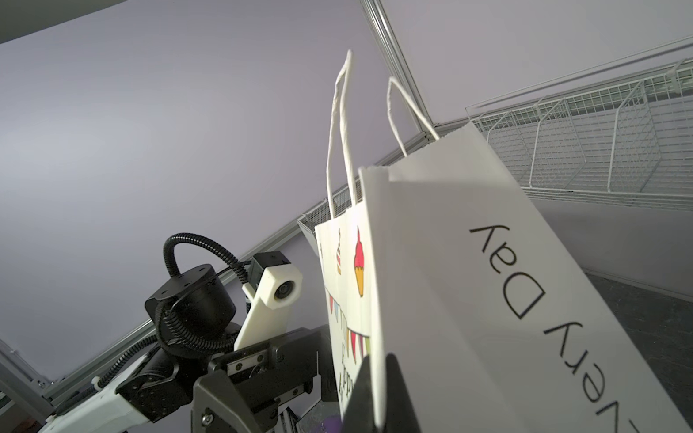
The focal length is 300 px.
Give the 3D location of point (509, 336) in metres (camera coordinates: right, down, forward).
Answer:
(0.062, 0.042, 0.109)

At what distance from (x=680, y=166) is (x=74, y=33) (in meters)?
1.053

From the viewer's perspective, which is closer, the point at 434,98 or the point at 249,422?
the point at 249,422

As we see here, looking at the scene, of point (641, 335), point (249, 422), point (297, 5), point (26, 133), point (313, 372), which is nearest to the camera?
point (249, 422)

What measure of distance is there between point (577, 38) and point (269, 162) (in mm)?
648

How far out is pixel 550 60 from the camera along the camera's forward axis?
1.549ft

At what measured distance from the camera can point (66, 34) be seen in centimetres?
60.0

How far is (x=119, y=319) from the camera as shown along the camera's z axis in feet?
2.238

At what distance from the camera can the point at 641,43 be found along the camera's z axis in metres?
0.357

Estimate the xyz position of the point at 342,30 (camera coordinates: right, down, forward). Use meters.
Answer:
(-0.007, -0.454, 0.765)

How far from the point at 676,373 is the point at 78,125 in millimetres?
1110

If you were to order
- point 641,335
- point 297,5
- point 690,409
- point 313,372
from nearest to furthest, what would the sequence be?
point 313,372, point 690,409, point 641,335, point 297,5

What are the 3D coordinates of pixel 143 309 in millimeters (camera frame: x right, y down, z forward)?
(-432, 185, 694)

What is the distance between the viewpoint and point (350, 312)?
0.133 m

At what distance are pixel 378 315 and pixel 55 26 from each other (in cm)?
82.2

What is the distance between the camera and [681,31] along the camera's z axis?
31.8 centimetres

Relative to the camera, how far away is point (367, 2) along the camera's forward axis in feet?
2.483

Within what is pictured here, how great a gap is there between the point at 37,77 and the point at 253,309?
66.4 cm

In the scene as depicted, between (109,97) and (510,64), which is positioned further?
(109,97)

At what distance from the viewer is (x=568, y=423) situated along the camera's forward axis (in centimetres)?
10.3

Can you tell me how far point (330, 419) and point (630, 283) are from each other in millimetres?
706

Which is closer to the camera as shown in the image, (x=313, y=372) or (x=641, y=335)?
(x=313, y=372)

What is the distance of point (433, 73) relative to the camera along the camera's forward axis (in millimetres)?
729
